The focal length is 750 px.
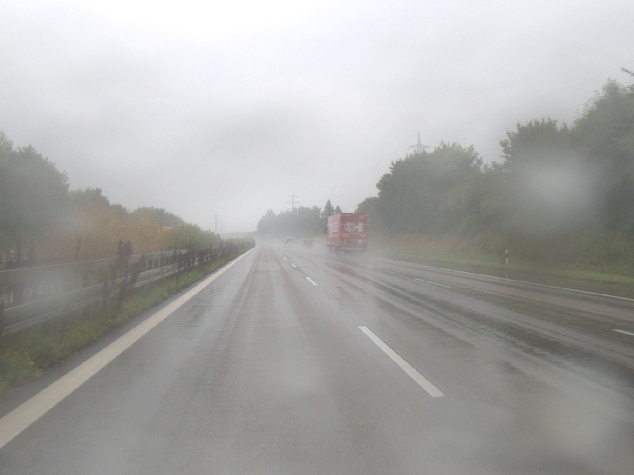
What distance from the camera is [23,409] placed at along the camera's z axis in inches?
261

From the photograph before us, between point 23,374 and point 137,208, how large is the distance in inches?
709

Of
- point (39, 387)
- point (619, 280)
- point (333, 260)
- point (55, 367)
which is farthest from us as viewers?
point (333, 260)

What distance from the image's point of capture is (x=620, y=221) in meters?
41.1

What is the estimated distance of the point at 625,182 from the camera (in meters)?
41.5

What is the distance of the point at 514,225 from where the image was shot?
57.4 meters

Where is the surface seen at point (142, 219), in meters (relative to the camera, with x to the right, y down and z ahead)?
(-5.89, -0.57, 25.19)

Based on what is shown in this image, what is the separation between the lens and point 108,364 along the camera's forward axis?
8968 mm

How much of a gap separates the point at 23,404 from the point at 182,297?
12.3 m

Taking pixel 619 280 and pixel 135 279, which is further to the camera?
pixel 619 280

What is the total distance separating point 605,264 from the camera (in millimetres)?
37742

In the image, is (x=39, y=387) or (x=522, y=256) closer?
(x=39, y=387)

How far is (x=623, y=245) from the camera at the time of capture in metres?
37.4

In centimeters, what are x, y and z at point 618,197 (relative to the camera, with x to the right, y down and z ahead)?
(1683, -216, 4273)

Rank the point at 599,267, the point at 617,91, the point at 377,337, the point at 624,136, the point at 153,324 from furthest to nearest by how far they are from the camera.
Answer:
1. the point at 617,91
2. the point at 624,136
3. the point at 599,267
4. the point at 153,324
5. the point at 377,337

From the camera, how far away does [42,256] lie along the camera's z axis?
1726 cm

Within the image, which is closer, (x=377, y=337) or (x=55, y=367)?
(x=55, y=367)

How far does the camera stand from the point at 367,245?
70.5m

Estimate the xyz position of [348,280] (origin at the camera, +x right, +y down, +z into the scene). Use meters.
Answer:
(2.94, 3.79, 70.40)

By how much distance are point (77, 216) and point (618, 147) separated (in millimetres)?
33605

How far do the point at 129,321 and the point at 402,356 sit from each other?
5.68m

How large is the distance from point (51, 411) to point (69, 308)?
322cm

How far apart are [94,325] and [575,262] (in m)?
34.5
